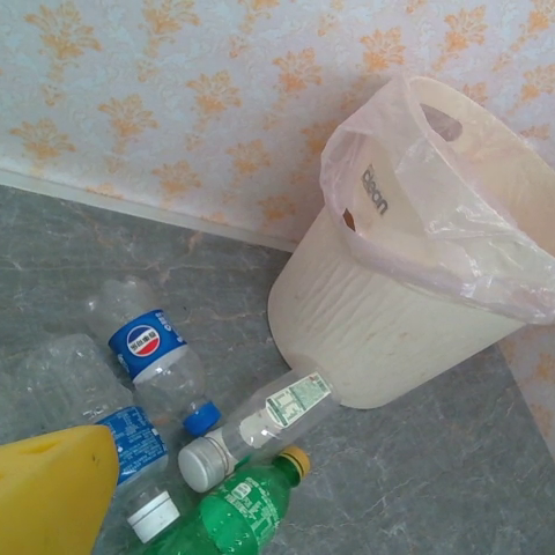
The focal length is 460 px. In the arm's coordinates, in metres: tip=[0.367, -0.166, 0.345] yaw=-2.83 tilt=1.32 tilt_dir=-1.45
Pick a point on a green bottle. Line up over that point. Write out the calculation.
Green bottle: at (238, 517)
Where the gripper would land: below the picture
Gap right in the picture ≈ 0.094 m
Gap up in the picture ≈ 0.076 m
Picture right, in the arm's axes = (cos(yaw), sin(yaw)) = (cos(-2.83), sin(-2.83)) = (-0.952, -0.307)
Picture up, in the arm's axes = (-sin(yaw), cos(yaw)) = (0.307, -0.952)
Move = gap right * picture right + gap up * picture up = 0.094 * (-0.952, -0.307) + 0.076 * (0.307, -0.952) = (-0.066, -0.101) m
New position = tip + move = (0.367, -0.166) + (-0.066, -0.101) = (0.301, -0.267) m
Length of the move = sqrt((-0.066)^2 + (-0.101)^2) = 0.121 m
Lined up to begin with (within 0.02 m)? 0.121 >= 0.02, so no
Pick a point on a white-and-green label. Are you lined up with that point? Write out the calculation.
White-and-green label: at (290, 404)
Where the gripper would land: below the picture
Gap right in the picture ≈ 0.129 m
Gap up in the picture ≈ 0.182 m
Picture right, in the arm's axes = (cos(yaw), sin(yaw)) = (cos(-2.83), sin(-2.83)) = (-0.952, -0.307)
Picture up, in the arm's axes = (-sin(yaw), cos(yaw)) = (0.307, -0.952)
Move = gap right * picture right + gap up * picture up = 0.129 * (-0.952, -0.307) + 0.182 * (0.307, -0.952) = (-0.067, -0.213) m
New position = tip + move = (0.367, -0.166) + (-0.067, -0.213) = (0.300, -0.379) m
Length of the move = sqrt((-0.067)^2 + (-0.213)^2) = 0.223 m
Lined up (within 0.02 m)? 0.223 >= 0.02, so no
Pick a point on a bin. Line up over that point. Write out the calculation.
Bin: at (449, 242)
Where the gripper would land: below the picture
Gap right in the picture ≈ 0.142 m
Gap up in the picture ≈ 0.220 m
Picture right, in the arm's axes = (cos(yaw), sin(yaw)) = (cos(-2.83), sin(-2.83)) = (-0.952, -0.307)
Picture up, in the arm's axes = (-sin(yaw), cos(yaw)) = (0.307, -0.952)
Move = gap right * picture right + gap up * picture up = 0.142 * (-0.952, -0.307) + 0.220 * (0.307, -0.952) = (-0.068, -0.253) m
New position = tip + move = (0.367, -0.166) + (-0.068, -0.253) = (0.299, -0.419) m
Length of the move = sqrt((-0.068)^2 + (-0.253)^2) = 0.262 m
Lined up to begin with (within 0.02 m)? 0.262 >= 0.02, so no
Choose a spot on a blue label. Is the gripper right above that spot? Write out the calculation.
Blue label: at (146, 338)
Where the gripper would land: below the picture
Gap right in the picture ≈ -0.013 m
Gap up in the picture ≈ 0.201 m
Picture right, in the arm's axes = (cos(yaw), sin(yaw)) = (cos(-2.83), sin(-2.83)) = (-0.952, -0.307)
Picture up, in the arm's axes = (-sin(yaw), cos(yaw)) = (0.307, -0.952)
Move = gap right * picture right + gap up * picture up = -0.013 * (-0.952, -0.307) + 0.201 * (0.307, -0.952) = (0.074, -0.187) m
New position = tip + move = (0.367, -0.166) + (0.074, -0.187) = (0.441, -0.353) m
Length of the move = sqrt(0.074^2 + (-0.187)^2) = 0.201 m
Lined up (within 0.02 m)? 0.201 >= 0.02, so no
